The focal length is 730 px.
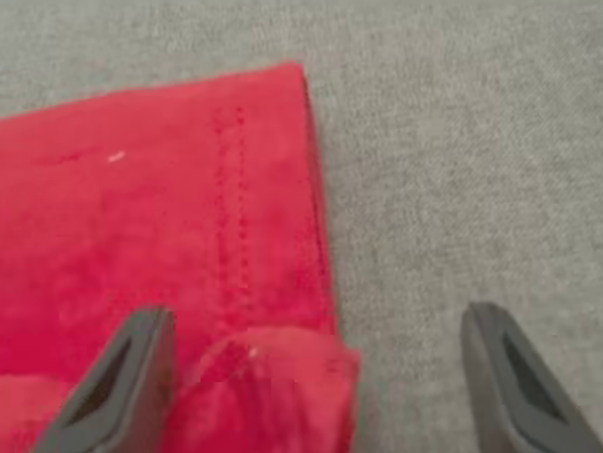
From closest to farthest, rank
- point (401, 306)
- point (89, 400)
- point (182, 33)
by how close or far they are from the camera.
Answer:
point (89, 400) → point (401, 306) → point (182, 33)

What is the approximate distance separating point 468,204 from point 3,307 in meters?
0.084

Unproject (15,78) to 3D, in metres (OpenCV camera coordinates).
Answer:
(-0.070, -0.036, 0.183)

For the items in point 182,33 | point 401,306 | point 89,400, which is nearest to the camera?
point 89,400

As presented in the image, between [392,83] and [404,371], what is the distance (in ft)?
0.225

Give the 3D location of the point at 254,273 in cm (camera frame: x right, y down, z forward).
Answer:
(-0.8, 0.8, 11.9)

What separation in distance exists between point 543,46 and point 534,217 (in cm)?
4.8

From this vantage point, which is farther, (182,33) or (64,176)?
(182,33)

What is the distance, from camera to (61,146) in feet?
0.466

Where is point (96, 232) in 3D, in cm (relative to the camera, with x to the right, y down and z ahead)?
(-3.6, 0.1, 12.9)

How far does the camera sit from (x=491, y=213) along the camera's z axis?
13.2 cm

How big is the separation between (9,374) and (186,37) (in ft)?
0.314

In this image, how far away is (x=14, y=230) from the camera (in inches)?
5.17

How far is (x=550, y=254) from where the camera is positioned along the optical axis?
0.406ft

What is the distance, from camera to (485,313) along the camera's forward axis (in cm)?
10.0

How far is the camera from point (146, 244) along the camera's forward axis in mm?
126

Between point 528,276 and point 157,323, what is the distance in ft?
0.204

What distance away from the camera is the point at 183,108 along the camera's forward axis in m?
0.143

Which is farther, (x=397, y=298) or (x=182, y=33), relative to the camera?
(x=182, y=33)

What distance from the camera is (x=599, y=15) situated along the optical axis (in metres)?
0.160

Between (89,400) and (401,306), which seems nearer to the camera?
(89,400)

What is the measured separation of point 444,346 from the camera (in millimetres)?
118
